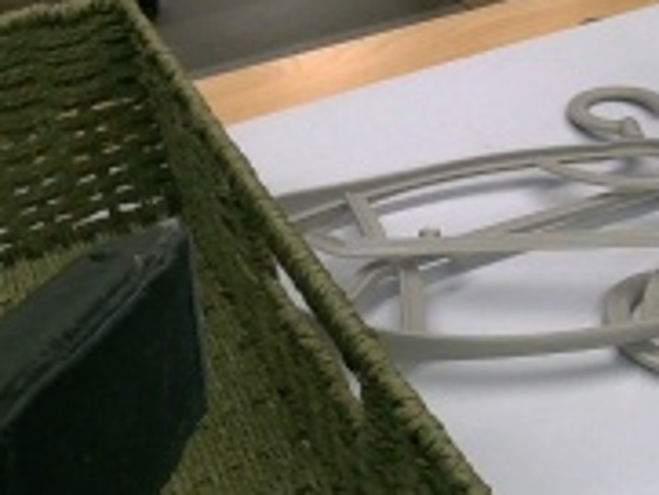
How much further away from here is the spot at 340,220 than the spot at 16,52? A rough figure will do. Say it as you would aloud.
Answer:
Seven centimetres.
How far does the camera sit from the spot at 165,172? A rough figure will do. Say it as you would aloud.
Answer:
Forty centimetres.
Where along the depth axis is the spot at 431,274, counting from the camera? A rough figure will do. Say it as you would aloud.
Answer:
Thirty-eight centimetres.
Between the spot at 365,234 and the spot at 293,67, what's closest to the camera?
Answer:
The spot at 365,234.
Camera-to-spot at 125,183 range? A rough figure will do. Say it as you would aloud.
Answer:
Forty centimetres.
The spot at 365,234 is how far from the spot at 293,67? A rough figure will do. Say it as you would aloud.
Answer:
Twenty-one centimetres.
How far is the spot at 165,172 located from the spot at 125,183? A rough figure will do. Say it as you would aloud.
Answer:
Two centimetres.
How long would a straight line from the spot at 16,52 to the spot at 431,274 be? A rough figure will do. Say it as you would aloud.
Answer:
Twenty centimetres.
